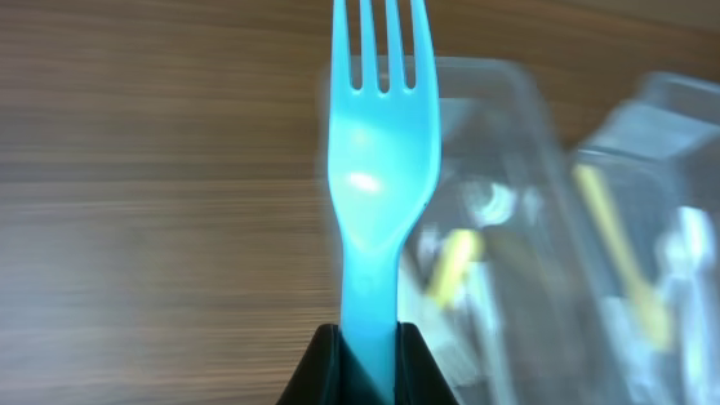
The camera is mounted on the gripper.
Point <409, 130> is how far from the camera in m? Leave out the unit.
0.101
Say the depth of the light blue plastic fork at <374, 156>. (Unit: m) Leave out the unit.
0.099
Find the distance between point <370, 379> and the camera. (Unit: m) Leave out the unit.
0.079
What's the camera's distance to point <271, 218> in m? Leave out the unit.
0.296
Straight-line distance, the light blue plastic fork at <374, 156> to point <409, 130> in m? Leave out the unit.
0.011
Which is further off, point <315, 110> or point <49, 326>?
point <315, 110>
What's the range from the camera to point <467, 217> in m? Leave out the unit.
0.330
